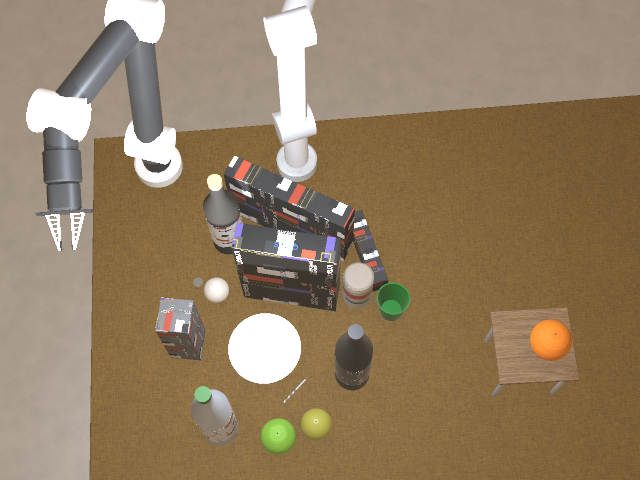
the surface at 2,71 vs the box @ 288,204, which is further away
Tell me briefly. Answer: Farther: the surface at 2,71
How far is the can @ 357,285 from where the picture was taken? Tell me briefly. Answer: The can @ 357,285 sits about 6.4 feet away.
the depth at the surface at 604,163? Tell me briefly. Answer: I'd say 7.2 feet.
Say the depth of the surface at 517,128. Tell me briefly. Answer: The depth is 7.3 feet.
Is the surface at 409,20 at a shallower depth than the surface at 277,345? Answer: no
